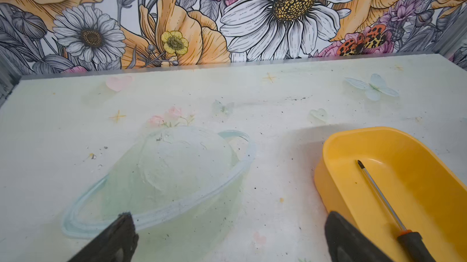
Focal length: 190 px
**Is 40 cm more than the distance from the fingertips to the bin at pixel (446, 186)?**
Yes

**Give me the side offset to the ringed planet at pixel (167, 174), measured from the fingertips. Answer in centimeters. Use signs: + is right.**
-9.3

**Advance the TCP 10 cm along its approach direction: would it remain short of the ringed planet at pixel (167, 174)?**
Yes

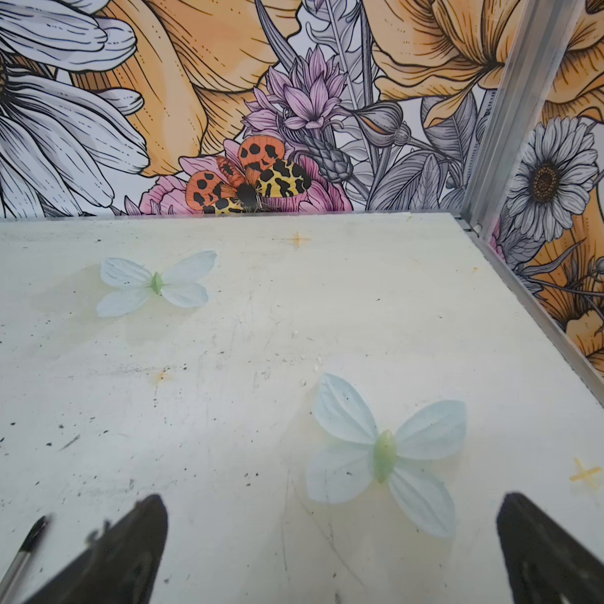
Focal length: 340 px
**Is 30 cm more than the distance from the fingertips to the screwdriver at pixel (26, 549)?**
Yes

